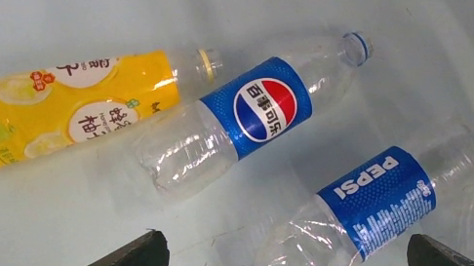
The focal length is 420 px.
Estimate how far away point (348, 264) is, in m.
0.31
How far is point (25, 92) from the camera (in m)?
0.30
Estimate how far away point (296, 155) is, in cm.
37.2
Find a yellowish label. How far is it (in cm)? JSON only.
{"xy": [4, 120], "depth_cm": 29.5}
